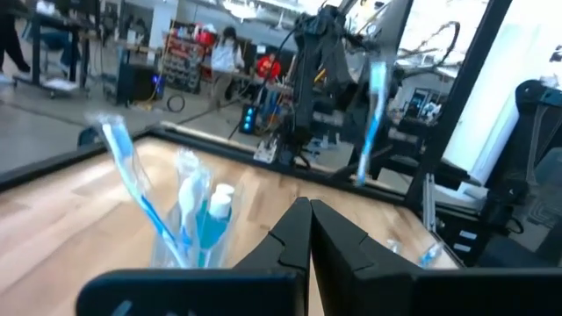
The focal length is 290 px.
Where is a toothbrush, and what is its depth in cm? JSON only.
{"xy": [119, 141], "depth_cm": 24.2}
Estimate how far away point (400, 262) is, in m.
0.061
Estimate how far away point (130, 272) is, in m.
0.035
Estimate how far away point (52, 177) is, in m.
0.359
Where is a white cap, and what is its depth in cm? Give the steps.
Position in the image: (221, 201)
Edges: (217, 218), (222, 193)
Apparent span = √((222 − 217)² + (218 − 193)²) = 25 px
Real span ≈ 2.9 cm
Distance from the camera = focal length × real span ÷ apparent span = 290 × 2.9 ÷ 25 = 33.6 cm
